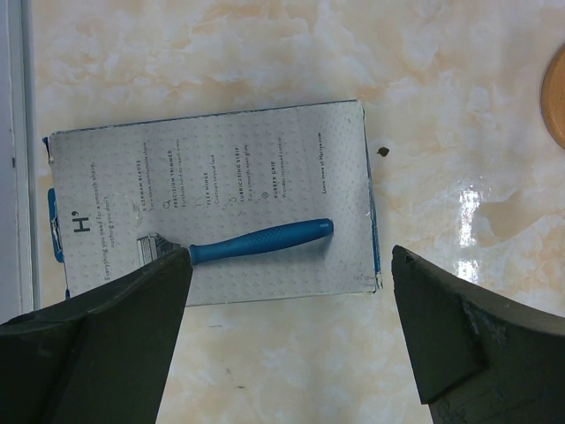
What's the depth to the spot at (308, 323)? 9.4 in or so.
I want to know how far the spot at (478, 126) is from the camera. It's roughly 8.8 in from the lens.
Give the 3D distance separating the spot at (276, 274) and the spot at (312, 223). ~1.5 in
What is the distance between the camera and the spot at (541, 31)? Maybe 8.6 in.
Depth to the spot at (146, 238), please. 8.1 in.
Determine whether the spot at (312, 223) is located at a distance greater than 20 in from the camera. no
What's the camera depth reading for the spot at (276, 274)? 8.1 in from the camera.
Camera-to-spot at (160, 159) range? The spot at (160, 159) sits about 7.9 in away.
